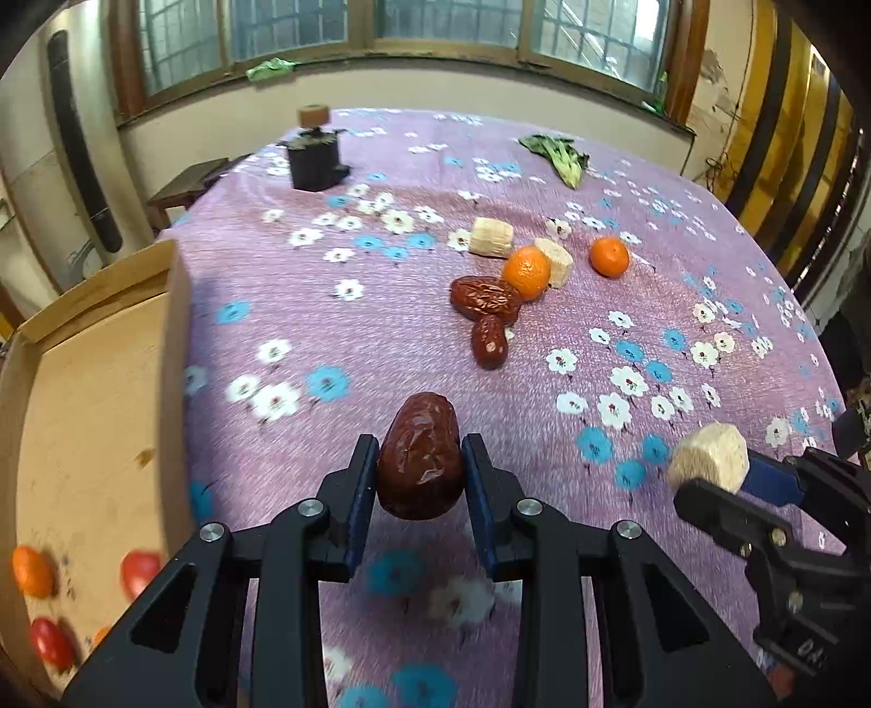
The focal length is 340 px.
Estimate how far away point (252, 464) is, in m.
0.144
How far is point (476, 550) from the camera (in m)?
0.126
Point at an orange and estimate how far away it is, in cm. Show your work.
Position in the image: (527, 269)
Edges: (510, 254), (546, 288)
Size in pixels = sqrt((546 - 510)^2 + (288 - 254)^2) = 50 px
Real size ≈ 3.1 cm
Distance from the camera = focal length * real size / size in pixels = 340 * 3.1 / 50 = 21.1 cm
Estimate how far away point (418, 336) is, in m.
0.197
